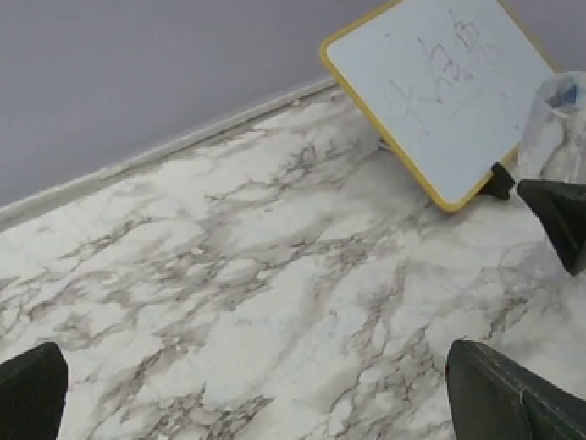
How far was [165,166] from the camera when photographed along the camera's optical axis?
74.9 centimetres

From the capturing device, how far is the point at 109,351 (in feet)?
1.824

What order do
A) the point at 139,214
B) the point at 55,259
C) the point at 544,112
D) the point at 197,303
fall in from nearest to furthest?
the point at 544,112, the point at 197,303, the point at 55,259, the point at 139,214

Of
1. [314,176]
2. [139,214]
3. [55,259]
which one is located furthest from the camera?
[314,176]

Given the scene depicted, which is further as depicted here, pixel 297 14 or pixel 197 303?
pixel 297 14

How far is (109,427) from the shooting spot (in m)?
0.500

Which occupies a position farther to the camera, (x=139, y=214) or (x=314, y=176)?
(x=314, y=176)

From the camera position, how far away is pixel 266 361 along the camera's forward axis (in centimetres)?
54.9

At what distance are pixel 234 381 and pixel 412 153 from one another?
28.3 centimetres

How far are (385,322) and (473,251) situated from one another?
0.428 ft

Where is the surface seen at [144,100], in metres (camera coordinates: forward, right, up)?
(0.749, -0.165, 0.131)

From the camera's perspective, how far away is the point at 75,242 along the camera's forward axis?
657 millimetres

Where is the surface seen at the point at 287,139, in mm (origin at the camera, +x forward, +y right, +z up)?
(789, -7, 93)

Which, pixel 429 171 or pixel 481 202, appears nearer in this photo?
pixel 429 171

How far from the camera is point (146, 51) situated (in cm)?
71.9

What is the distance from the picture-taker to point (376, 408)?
515mm

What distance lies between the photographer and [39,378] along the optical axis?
0.425ft

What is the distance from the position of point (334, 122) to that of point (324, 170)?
0.095m

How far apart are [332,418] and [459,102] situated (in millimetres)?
378

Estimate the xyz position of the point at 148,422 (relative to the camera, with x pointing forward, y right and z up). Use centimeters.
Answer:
(50.4, -11.3, -15.7)

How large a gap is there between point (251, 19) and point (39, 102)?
0.259 m

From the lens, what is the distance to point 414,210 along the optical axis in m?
0.693

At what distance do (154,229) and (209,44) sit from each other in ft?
0.759
